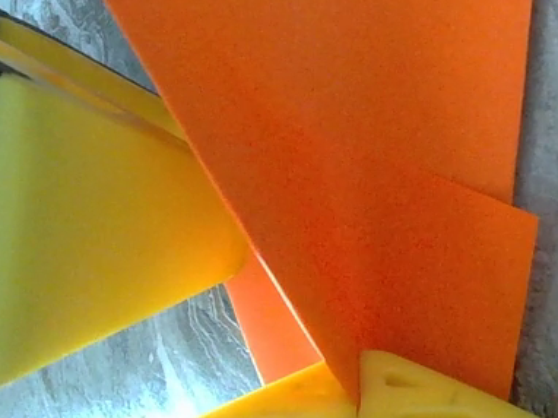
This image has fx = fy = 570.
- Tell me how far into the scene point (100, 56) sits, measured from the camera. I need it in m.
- 0.181 m
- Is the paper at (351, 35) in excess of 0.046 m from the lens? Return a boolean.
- true
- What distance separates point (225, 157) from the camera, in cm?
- 8.2 cm
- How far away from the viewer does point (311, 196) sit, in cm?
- 8.6 cm
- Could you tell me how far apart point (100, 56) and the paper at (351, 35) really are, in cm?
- 12.0 cm
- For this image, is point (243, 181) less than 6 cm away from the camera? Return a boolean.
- false
